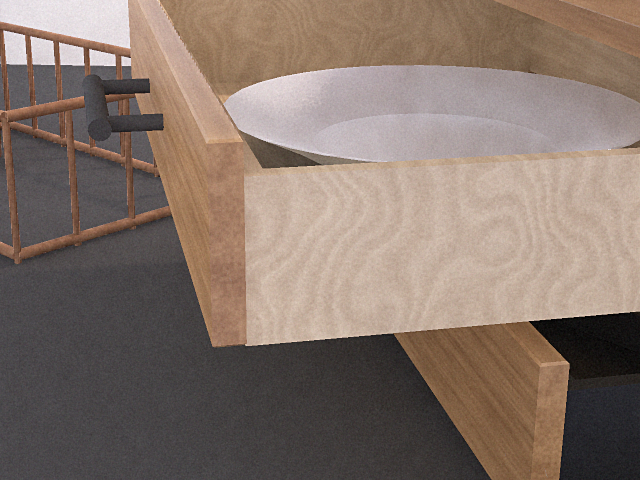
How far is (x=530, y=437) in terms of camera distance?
1.429 feet

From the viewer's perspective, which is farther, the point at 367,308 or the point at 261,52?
the point at 261,52

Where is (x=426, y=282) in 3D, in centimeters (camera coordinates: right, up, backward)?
(3.8, -1.5, -40.2)

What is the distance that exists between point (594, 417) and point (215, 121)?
0.612 feet

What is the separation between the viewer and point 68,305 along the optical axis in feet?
2.29

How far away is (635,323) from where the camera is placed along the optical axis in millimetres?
593

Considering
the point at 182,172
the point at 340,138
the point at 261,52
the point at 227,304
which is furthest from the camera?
the point at 261,52

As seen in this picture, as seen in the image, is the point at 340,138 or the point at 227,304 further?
the point at 340,138

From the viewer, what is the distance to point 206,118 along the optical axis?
0.39 m

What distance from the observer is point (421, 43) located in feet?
2.66

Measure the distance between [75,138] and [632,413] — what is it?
0.74 m

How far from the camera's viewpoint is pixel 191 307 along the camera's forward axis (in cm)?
69.6

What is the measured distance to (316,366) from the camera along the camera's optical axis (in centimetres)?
62.1

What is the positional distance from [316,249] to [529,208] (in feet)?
0.26

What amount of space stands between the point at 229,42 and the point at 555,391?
1.412 ft

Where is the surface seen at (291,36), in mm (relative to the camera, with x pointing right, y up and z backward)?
(-20, 142, -788)

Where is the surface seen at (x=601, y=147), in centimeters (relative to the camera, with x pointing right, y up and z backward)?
(14.4, 4.7, -57.8)

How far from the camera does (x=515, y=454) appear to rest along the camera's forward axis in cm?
45.3

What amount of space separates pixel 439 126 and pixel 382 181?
0.28m

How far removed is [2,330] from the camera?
26.09 inches

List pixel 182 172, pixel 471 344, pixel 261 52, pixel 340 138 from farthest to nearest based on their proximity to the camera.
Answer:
pixel 261 52
pixel 340 138
pixel 471 344
pixel 182 172

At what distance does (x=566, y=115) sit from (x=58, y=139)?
1.792 feet
